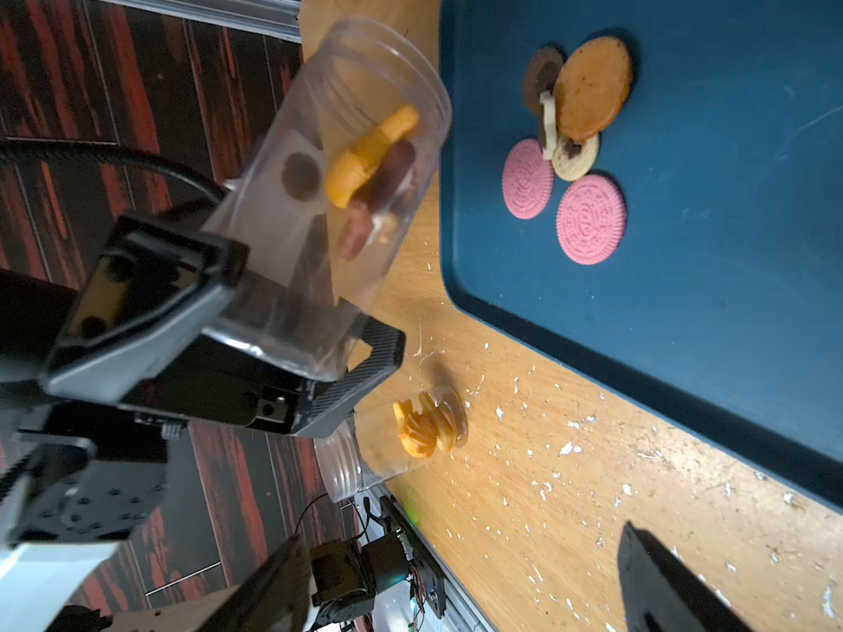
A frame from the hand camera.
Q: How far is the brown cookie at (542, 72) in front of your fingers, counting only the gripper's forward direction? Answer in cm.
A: Looking down the gripper's axis, the fingertips are behind the brown cookie at (542, 72) by 18.7 cm.
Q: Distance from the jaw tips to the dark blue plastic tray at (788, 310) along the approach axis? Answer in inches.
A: Along the tool axis, the dark blue plastic tray at (788, 310) sits beyond the tool tip by 2.7 in.
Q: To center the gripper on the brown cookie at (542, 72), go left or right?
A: Horizontally, the brown cookie at (542, 72) is offset from the gripper to the right.
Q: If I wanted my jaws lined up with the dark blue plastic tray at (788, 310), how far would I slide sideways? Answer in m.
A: The lateral move that lines the hand up with the dark blue plastic tray at (788, 310) is 0.120 m right.
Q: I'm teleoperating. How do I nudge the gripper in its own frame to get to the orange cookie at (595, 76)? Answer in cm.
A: The TCP reaches the orange cookie at (595, 76) after a tool-frame translation of 6.2 cm right, 11.0 cm up and 15.0 cm forward.
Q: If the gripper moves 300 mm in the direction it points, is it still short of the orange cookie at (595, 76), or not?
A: no
